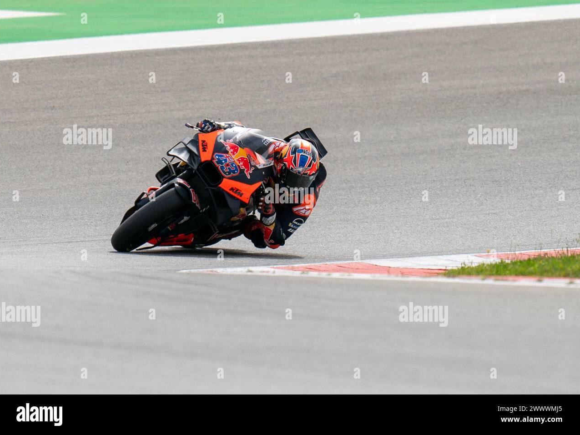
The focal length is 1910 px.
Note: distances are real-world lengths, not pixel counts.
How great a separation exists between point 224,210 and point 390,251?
281 centimetres

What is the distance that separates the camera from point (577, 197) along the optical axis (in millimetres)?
27767

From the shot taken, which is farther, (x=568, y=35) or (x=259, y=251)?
(x=568, y=35)

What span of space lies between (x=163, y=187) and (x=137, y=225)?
0.50m

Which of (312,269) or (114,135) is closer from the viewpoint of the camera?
(312,269)

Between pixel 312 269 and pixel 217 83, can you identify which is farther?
pixel 217 83

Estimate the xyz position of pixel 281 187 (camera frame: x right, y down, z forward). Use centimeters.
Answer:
(-8, -31, 1973)

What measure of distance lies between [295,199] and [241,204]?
91cm

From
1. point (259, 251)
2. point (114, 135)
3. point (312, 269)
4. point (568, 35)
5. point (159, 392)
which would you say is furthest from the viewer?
point (568, 35)

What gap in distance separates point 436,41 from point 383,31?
178 centimetres

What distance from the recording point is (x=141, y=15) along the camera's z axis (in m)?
50.7

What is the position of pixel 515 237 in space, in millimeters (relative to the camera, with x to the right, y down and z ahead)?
(2716, 244, 23079)

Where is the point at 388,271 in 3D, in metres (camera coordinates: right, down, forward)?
(0.91, 0.50, 17.58)

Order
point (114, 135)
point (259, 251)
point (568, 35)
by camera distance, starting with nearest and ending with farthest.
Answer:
point (259, 251)
point (114, 135)
point (568, 35)

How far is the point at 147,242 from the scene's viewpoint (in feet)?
64.5

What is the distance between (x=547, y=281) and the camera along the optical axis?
15587 millimetres

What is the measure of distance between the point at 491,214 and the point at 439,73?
15608mm

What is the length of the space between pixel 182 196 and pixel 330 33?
2646 cm

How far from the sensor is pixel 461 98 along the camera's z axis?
3881cm

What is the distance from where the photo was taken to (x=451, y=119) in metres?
36.7

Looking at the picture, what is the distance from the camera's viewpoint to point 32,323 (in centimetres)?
1303
